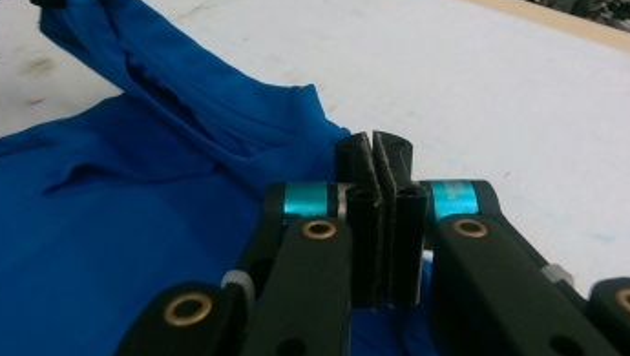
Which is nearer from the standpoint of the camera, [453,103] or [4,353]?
[4,353]

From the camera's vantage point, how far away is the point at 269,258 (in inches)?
3.01

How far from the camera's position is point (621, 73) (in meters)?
0.297

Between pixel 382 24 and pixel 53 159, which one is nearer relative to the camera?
pixel 53 159

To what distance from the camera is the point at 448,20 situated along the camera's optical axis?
14.29 inches

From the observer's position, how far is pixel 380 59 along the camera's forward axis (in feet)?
1.065

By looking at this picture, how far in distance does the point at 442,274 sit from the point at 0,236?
0.822 feet

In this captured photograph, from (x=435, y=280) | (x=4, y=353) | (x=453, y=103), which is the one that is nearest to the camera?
(x=435, y=280)

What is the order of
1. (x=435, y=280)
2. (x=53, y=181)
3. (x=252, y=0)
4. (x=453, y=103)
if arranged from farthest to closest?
(x=252, y=0)
(x=453, y=103)
(x=53, y=181)
(x=435, y=280)

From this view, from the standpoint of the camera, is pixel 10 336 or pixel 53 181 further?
pixel 53 181

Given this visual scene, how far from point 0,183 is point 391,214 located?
269mm

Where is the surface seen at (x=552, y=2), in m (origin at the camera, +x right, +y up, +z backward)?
(0.910, 0.673, -1.463)

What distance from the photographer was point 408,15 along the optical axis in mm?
372

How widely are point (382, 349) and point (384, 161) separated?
9.6 cm

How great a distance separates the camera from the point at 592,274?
190 millimetres

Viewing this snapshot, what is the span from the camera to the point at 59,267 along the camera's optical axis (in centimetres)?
21.0

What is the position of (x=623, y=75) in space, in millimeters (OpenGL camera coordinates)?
(239, 79, -294)

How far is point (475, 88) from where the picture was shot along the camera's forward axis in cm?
29.3

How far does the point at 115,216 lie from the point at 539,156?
257 millimetres

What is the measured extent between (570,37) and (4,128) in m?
0.457

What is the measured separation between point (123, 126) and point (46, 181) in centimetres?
5.7

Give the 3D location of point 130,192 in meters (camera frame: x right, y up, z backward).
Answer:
(-0.110, -0.009, -0.241)

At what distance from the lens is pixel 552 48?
324 millimetres
